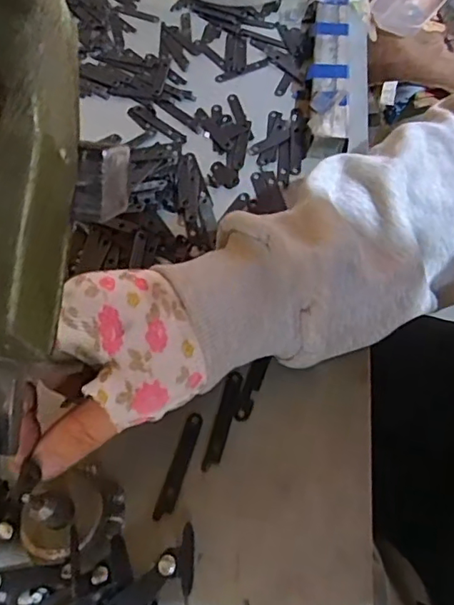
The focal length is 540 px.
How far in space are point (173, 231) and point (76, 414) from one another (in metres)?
0.158

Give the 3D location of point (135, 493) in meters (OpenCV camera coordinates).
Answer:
(-0.046, 0.096, 0.302)

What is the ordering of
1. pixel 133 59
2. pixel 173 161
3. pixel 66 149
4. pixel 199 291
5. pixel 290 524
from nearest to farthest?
pixel 66 149
pixel 199 291
pixel 290 524
pixel 173 161
pixel 133 59

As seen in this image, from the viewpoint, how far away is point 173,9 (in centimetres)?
49.1

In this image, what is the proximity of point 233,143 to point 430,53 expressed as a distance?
0.659 meters

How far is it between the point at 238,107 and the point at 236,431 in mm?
250

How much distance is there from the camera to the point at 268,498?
0.971 feet

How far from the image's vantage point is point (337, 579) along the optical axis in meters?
0.277

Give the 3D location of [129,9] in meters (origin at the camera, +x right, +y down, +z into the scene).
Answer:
(-0.095, -0.282, 0.494)

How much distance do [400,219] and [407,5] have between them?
2.805ft

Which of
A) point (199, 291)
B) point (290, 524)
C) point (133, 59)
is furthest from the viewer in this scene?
point (133, 59)

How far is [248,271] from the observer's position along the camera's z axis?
10.39 inches

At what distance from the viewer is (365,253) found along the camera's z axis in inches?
10.53

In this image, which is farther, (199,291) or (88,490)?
(88,490)

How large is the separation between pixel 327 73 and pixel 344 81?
1.7 cm

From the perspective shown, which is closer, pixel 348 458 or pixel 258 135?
pixel 348 458

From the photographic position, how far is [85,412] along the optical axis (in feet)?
0.812

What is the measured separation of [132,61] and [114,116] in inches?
2.59

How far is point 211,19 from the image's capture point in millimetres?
477

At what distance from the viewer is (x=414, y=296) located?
0.932 ft

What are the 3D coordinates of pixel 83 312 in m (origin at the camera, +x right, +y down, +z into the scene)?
(-0.061, 0.003, 0.241)

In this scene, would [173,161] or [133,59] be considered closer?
[173,161]

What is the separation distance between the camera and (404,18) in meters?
0.888
